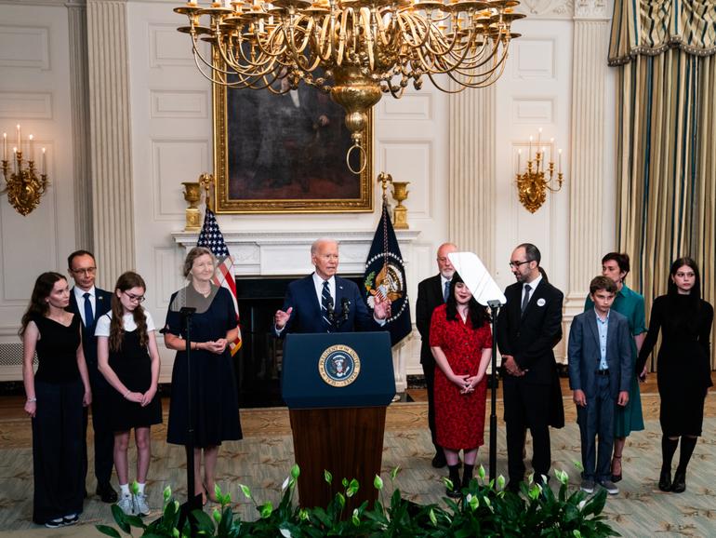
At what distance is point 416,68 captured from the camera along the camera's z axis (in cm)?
429

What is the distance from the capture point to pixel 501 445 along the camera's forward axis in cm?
637

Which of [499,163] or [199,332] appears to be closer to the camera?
[199,332]

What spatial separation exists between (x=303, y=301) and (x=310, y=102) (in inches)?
142

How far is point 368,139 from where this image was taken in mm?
8227

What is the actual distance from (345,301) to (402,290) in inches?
144

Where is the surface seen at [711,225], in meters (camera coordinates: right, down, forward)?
(3.69, -0.45, 8.77)

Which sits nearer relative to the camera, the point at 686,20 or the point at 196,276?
the point at 196,276

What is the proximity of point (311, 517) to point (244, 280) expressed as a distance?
5104mm

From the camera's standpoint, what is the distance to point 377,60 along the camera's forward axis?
412 cm

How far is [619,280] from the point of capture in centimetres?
539

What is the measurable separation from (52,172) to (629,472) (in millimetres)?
5740

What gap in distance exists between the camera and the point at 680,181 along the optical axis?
342 inches

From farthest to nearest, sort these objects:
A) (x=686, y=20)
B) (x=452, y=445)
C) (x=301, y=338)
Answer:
(x=686, y=20) → (x=452, y=445) → (x=301, y=338)

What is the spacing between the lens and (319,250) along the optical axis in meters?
4.96

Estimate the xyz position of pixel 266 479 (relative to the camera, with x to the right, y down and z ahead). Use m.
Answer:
(-0.61, 1.40, 5.60)

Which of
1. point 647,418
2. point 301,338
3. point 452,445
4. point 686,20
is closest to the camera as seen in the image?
point 301,338

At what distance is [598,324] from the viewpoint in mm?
5172

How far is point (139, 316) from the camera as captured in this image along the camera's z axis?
4.93 metres

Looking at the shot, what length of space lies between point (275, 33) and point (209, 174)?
12.7ft

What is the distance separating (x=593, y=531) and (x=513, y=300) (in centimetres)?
238

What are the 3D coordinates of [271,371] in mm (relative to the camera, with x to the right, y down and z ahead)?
(-855, 1021, 8367)

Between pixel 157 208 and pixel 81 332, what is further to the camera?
pixel 157 208
